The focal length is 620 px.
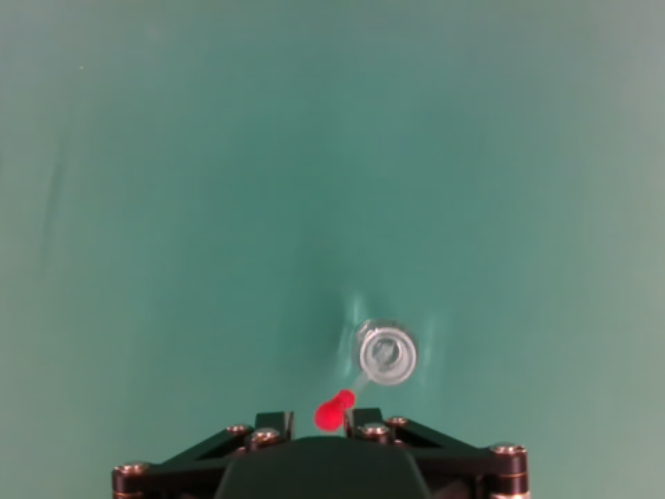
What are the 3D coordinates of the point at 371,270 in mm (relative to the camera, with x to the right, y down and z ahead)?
(31, 17, 485)

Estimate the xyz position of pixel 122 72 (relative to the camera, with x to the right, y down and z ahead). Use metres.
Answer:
(-0.168, -0.141, 0.503)

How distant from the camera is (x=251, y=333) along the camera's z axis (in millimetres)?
484

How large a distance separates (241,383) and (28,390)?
167mm

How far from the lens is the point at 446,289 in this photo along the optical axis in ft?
1.582

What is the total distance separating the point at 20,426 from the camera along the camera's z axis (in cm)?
48.4

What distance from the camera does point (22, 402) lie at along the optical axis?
0.485 m

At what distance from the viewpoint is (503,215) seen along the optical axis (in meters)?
0.485

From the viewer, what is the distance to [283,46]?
0.501 metres

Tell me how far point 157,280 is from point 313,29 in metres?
0.234

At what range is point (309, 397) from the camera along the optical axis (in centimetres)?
47.9

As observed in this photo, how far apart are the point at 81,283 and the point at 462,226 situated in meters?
0.301

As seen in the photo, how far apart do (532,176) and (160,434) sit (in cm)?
35.0

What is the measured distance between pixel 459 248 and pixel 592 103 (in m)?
0.153

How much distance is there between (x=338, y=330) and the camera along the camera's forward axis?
1.582 ft

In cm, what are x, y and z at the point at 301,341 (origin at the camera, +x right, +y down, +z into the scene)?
(-2.4, 7.1, 48.2)

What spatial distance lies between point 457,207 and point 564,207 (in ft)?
0.266

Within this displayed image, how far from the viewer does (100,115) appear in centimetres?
50.1
